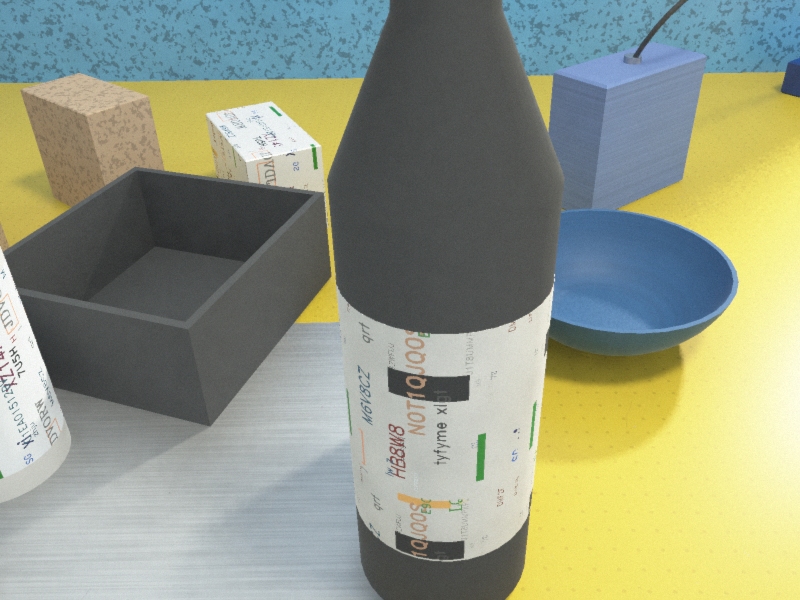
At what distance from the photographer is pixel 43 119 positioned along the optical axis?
2.008 feet

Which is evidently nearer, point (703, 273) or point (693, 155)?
point (703, 273)

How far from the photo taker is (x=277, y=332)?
476mm

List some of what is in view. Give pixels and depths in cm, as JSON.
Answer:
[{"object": "bowl", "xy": [635, 283], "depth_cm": 51.7}, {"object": "bin", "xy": [170, 273], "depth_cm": 54.8}]

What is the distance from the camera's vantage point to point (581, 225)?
531mm

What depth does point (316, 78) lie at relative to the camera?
939 millimetres

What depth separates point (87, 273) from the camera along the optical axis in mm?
516

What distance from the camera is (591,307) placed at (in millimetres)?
500

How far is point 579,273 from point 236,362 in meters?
0.246

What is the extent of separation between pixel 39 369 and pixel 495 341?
25.2 centimetres

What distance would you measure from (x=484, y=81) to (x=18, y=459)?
0.301 metres

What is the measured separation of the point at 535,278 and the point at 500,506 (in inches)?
3.87

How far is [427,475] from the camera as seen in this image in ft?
0.873

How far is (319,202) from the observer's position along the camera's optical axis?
50.3cm

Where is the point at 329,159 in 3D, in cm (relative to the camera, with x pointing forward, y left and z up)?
(72.8, 6.8, 13.7)

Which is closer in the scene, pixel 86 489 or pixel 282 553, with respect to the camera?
pixel 282 553

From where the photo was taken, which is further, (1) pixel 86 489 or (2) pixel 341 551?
(1) pixel 86 489

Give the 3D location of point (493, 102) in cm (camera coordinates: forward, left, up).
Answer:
(20.7, -2.6, 5.4)
